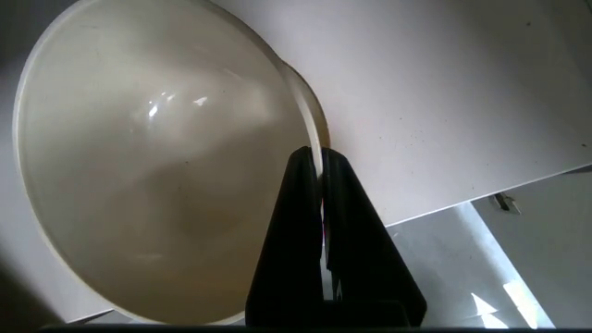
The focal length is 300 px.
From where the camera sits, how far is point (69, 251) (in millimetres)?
171

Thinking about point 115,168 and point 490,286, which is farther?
point 490,286

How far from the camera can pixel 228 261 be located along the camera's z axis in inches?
7.25

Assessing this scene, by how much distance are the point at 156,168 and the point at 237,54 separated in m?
0.094

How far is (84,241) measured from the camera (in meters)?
0.176

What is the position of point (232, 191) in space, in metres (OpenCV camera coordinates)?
(-0.041, 0.017, 0.199)

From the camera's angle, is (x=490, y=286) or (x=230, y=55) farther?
(x=490, y=286)

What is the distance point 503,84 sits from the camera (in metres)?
0.176

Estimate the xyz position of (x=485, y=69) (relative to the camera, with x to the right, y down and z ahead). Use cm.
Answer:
(11.4, -5.7, 18.0)

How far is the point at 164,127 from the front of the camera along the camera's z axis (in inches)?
7.69

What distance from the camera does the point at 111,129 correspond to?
0.607 ft

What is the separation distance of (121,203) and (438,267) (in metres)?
0.544

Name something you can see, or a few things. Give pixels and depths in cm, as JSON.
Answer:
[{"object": "bowl", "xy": [157, 176], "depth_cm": 20.0}]

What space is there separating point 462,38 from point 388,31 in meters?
0.044

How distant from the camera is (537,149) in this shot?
0.551 ft

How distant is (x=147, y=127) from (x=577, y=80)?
253 millimetres

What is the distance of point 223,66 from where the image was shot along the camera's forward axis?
0.560 feet
